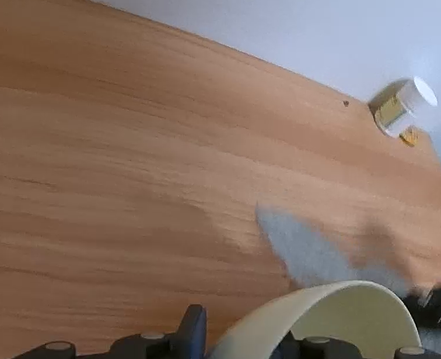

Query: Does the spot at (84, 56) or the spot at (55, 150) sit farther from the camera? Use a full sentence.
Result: In this photo, of the spot at (84, 56) and the spot at (55, 150), the more distant one is the spot at (84, 56).
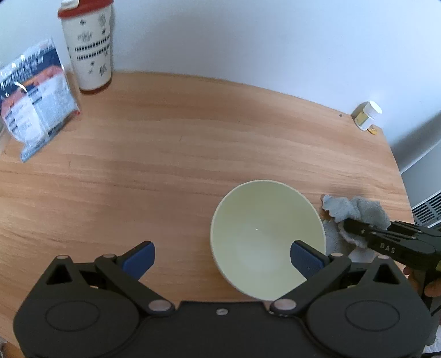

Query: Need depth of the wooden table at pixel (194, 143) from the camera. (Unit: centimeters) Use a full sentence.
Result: Relative to the camera, the wooden table at pixel (194, 143) sits at a depth of 30.3cm.
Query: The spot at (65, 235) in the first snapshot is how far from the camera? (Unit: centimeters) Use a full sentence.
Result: Seen from the camera, the spot at (65, 235) in the first snapshot lies at a depth of 24.0cm.
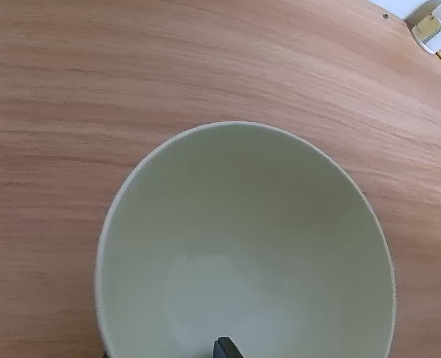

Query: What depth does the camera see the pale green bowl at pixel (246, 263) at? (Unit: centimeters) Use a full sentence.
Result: In camera coordinates, the pale green bowl at pixel (246, 263) has a depth of 14.8cm.
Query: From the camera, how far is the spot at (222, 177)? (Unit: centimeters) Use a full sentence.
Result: From where the picture was taken, the spot at (222, 177) is about 13.8cm away.
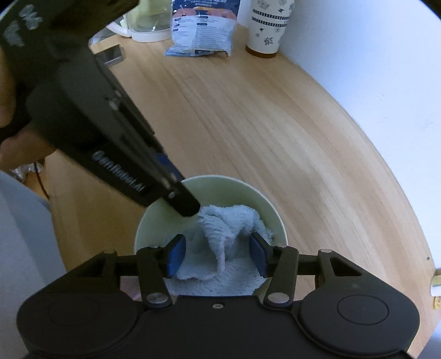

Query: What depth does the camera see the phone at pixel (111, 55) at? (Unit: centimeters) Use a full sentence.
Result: Seen from the camera, the phone at pixel (111, 55) lies at a depth of 32.4cm.
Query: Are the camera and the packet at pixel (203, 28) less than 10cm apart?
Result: no
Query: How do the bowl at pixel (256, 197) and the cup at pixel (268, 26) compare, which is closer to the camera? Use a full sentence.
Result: From the camera's viewpoint, the closer of the bowl at pixel (256, 197) and the cup at pixel (268, 26) is the bowl.
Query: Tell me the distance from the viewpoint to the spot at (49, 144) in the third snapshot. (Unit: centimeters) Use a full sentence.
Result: Measured from the camera, the spot at (49, 144) in the third snapshot is 18.1cm away.
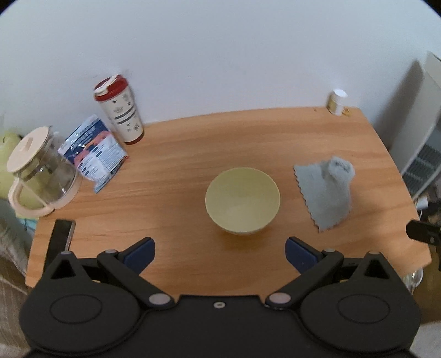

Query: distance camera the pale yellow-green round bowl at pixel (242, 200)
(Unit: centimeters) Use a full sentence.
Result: The image puts the pale yellow-green round bowl at pixel (242, 200) at a depth of 36.0cm.
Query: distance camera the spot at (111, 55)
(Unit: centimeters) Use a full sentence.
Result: The spot at (111, 55) lies at roughly 36.5cm from the camera.
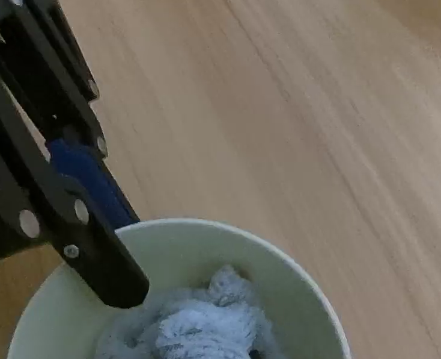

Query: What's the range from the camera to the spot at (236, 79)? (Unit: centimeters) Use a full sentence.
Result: The image puts the spot at (236, 79) at a depth of 28.1cm.
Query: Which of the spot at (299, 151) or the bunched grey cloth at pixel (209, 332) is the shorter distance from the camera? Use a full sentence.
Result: The nearer to the camera, of the spot at (299, 151) and the bunched grey cloth at pixel (209, 332), is the bunched grey cloth at pixel (209, 332).
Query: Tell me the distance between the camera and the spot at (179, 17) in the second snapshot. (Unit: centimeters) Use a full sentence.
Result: From the lens, the spot at (179, 17) in the second snapshot is about 27.5cm away.
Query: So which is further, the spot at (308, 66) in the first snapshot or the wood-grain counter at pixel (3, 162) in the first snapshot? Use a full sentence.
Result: Of the two, the spot at (308, 66) in the first snapshot and the wood-grain counter at pixel (3, 162) in the first snapshot, the farther is the spot at (308, 66) in the first snapshot.
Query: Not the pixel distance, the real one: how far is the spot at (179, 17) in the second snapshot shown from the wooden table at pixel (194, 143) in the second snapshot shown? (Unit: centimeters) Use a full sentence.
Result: The real-world distance between the spot at (179, 17) in the second snapshot shown and the wooden table at pixel (194, 143) in the second snapshot shown is approximately 22.3cm.
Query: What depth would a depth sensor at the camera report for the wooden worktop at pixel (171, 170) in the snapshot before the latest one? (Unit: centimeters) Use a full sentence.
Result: Measured from the camera, the wooden worktop at pixel (171, 170) in the snapshot before the latest one is 45.8cm away.
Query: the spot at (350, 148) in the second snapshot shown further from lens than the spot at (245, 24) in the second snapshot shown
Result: yes
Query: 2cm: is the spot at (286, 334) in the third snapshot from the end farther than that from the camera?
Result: yes
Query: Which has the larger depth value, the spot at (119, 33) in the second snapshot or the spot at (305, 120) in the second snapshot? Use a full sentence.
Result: Between the spot at (119, 33) in the second snapshot and the spot at (305, 120) in the second snapshot, the greater distance from the camera belongs to the spot at (305, 120) in the second snapshot.
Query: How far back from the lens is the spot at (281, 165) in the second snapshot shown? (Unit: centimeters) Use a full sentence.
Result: Judging by eye, the spot at (281, 165) in the second snapshot shown is 31.8cm from the camera.
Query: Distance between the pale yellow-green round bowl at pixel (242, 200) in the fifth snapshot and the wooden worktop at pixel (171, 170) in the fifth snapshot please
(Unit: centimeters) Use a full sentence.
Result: Measured in 3D, the distance from the pale yellow-green round bowl at pixel (242, 200) in the fifth snapshot to the wooden worktop at pixel (171, 170) in the fifth snapshot is 19.0cm.
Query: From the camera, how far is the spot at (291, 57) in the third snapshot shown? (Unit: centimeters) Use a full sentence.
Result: In camera coordinates, the spot at (291, 57) in the third snapshot shown has a depth of 28.5cm.
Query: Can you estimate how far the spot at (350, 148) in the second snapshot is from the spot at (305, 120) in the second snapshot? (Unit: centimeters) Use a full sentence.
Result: The estimated distance from the spot at (350, 148) in the second snapshot to the spot at (305, 120) in the second snapshot is 11.7cm.
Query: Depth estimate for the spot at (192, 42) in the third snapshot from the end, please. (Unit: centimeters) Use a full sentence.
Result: Measured from the camera, the spot at (192, 42) in the third snapshot from the end is 32.1cm away.
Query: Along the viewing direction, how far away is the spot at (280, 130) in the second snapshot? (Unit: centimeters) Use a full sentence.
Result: The spot at (280, 130) in the second snapshot sits 35.6cm from the camera.
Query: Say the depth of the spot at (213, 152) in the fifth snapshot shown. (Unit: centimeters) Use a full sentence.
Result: Judging by eye, the spot at (213, 152) in the fifth snapshot shown is 47.4cm from the camera.
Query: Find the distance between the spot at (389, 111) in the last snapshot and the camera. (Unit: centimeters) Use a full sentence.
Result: The range from the camera to the spot at (389, 111) in the last snapshot is 26.6cm.
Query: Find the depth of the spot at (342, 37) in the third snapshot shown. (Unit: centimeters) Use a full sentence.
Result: Looking through the camera, the spot at (342, 37) in the third snapshot shown is about 33.2cm away.
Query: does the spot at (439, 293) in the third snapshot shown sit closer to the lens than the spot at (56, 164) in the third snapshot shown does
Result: no
